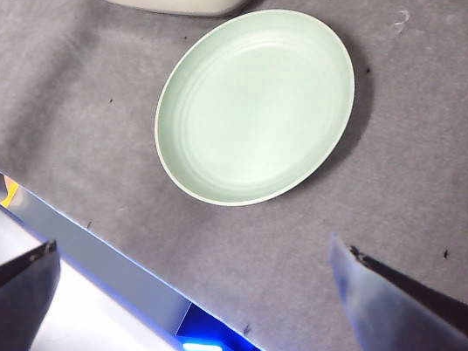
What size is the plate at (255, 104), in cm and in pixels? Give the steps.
True size ≈ 19.8 cm
Edges: (177, 184), (331, 30)
Size in the image = √((331 - 177)² + (184 - 30)²) = 218 px
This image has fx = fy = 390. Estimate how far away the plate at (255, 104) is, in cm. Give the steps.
Distance from the camera = focal length × true size / size in the image = 390 × 19.8 / 218 = 35.4 cm
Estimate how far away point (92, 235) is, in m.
0.443
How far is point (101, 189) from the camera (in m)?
0.453
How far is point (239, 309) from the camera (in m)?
0.337
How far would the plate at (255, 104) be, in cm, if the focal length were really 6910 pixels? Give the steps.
Distance from the camera = focal length × true size / size in the image = 6910 × 19.8 / 218 = 627.6 cm
